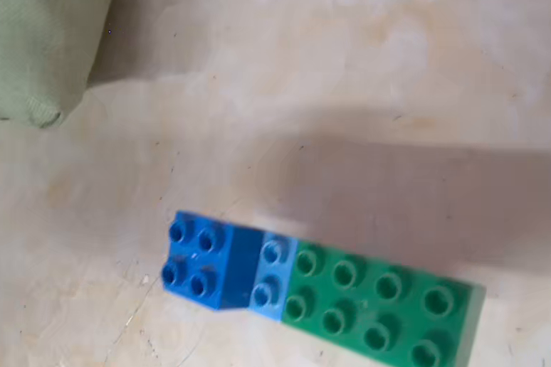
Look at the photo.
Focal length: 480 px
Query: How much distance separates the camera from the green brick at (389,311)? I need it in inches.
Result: 6.3 inches.
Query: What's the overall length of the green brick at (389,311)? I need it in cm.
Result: 6.5 centimetres.
